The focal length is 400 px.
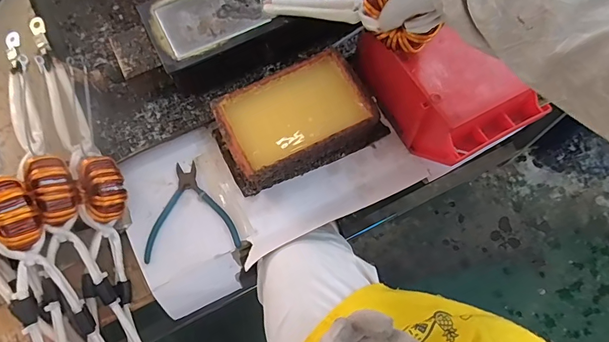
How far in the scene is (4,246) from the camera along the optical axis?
463mm

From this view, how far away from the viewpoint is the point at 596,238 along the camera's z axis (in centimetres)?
136.5

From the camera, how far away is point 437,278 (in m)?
1.319

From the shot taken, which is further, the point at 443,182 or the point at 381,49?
the point at 443,182

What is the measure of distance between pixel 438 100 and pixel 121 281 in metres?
0.475

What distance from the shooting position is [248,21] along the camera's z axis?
0.589 meters

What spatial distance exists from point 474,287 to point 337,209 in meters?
0.964

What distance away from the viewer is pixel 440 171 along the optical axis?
1.816 ft

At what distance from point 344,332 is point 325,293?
0.089 metres

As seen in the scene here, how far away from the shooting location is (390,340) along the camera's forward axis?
0.376 meters

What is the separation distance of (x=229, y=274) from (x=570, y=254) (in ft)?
4.162

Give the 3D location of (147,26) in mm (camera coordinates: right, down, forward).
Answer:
(-231, -213, 593)

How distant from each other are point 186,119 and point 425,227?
3.276ft

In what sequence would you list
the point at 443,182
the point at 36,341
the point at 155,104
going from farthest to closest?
the point at 443,182
the point at 155,104
the point at 36,341

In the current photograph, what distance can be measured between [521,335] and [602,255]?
111.5 centimetres

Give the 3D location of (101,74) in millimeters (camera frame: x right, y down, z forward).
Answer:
(-308, -146, 611)

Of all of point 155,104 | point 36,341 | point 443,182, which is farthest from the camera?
point 443,182

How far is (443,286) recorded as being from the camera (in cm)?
131.1

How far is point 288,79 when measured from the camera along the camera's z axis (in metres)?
0.574

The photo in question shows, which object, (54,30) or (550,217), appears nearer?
(54,30)

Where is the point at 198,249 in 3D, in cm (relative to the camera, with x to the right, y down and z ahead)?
(-14.4, 10.7, 54.7)

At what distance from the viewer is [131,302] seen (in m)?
0.542

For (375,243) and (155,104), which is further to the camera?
(375,243)
